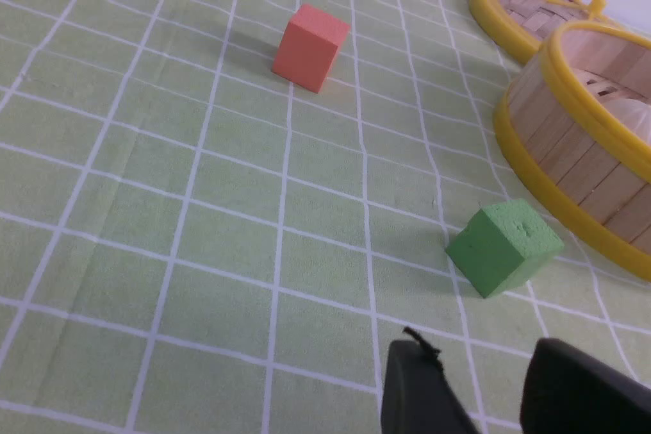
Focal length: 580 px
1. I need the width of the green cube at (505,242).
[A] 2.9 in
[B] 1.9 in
B
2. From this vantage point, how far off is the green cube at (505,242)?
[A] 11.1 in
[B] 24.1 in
A
